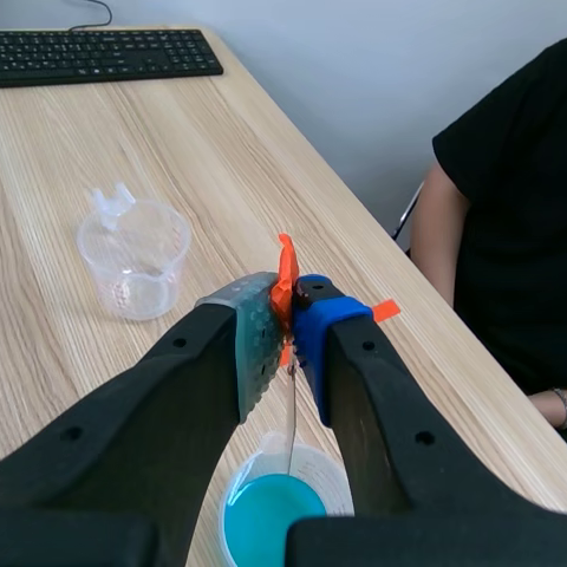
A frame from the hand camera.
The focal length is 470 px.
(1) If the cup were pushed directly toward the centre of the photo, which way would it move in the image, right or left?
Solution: right
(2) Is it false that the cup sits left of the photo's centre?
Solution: no
